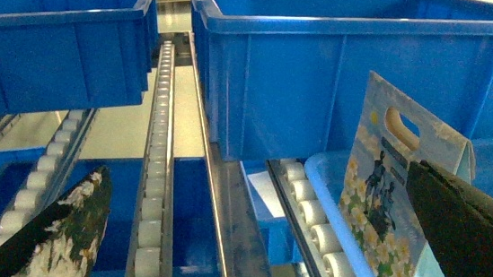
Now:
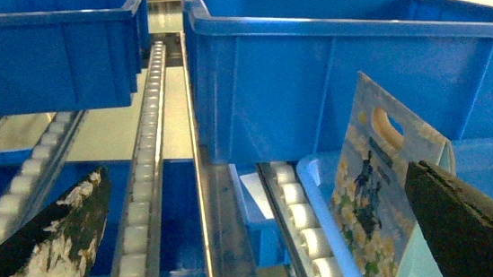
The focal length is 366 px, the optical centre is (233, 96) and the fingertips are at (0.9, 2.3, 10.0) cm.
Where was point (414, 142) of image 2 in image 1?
[432, 142]
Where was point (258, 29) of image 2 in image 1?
[268, 27]
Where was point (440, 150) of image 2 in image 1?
[460, 151]
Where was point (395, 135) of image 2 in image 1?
[409, 135]
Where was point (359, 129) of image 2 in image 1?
[371, 129]
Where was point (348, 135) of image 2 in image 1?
[359, 135]
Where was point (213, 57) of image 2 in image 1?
[225, 56]
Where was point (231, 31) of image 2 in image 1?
[243, 30]
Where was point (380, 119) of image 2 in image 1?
[393, 119]
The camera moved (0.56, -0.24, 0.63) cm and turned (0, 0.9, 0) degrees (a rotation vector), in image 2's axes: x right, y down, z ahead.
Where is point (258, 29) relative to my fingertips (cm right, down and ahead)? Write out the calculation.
Match in image 1: (268, 27)
Lens distortion: small
With the camera's turn undone = (268, 27) rotated by (0, -0.9, 0) degrees = (262, 27)
Shift in x = 262 - 258 = 4 px, too small to triangulate
Depth ≈ 34.6 cm
Right of the camera = (x - centre x) * depth / focal length = (258 - 233) * 34.6 / 366 = 2.4 cm
Down from the camera = (y - centre y) * depth / focal length = (29 - 96) * 34.6 / 366 = -6.3 cm
From the fingertips = (right, down, depth) - fingertips = (2.4, -6.3, 34.6) - (0.9, 2.3, 10.0) = (1.5, -8.6, 24.6) cm
Between the fingers? no
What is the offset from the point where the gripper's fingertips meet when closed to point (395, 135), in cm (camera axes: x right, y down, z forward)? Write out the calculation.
Match in image 1: (409, 135)
Lens distortion: small
With the camera's turn undone = (409, 135) rotated by (0, -0.9, 0) degrees = (402, 135)
Shift in x = 402 - 395 = 7 px, too small to triangulate
Depth ≈ 26.3 cm
Right of the camera = (x - centre x) * depth / focal length = (395 - 233) * 26.3 / 366 = 11.6 cm
Down from the camera = (y - centre y) * depth / focal length = (135 - 96) * 26.3 / 366 = 2.8 cm
From the fingertips = (right, down, depth) - fingertips = (11.6, 2.8, 26.3) - (0.9, 2.3, 10.0) = (10.7, 0.5, 16.3) cm
Between the fingers? no
